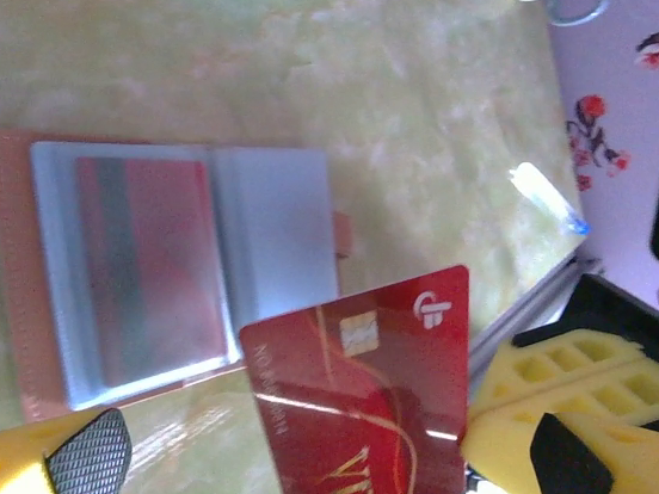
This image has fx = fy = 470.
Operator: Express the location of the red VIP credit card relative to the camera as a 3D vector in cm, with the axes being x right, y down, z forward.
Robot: (0.7, 4.0, 11.7)
